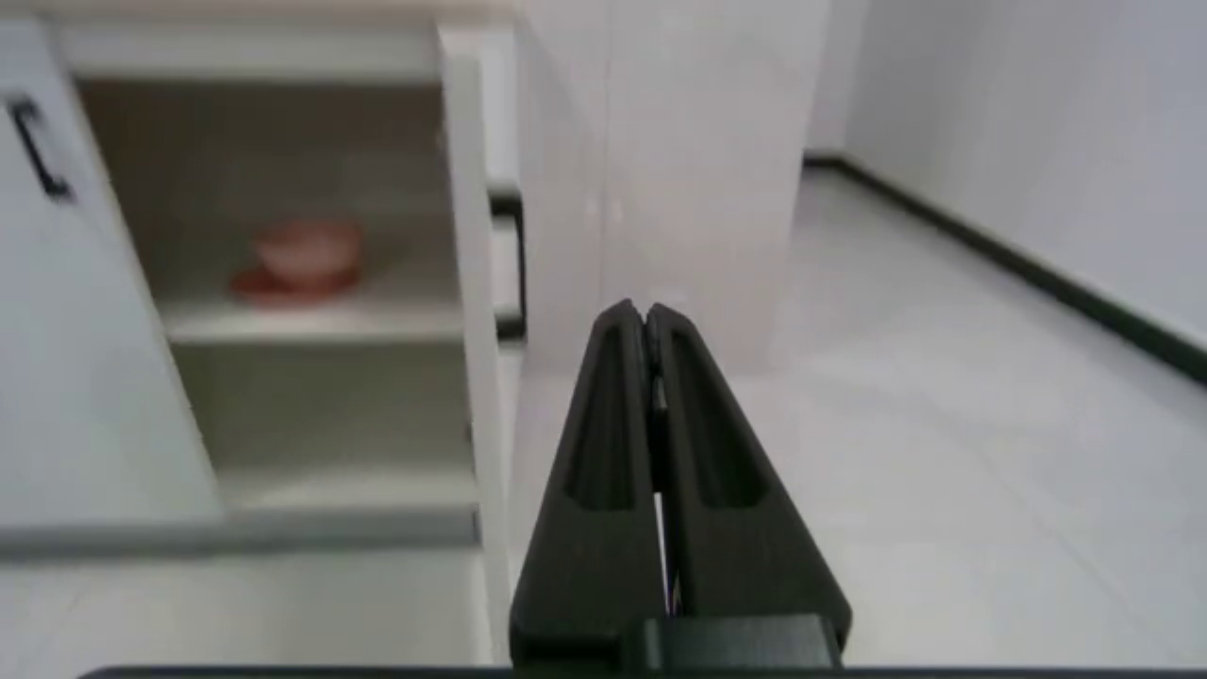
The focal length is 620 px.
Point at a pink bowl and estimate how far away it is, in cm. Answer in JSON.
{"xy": [291, 257], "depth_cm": 77.8}
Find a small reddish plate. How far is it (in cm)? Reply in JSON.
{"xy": [257, 285], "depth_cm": 81.4}
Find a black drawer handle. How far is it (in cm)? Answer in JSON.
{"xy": [23, 110], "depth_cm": 59.3}
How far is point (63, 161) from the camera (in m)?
0.618
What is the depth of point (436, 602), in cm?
86.4
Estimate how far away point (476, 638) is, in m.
0.819
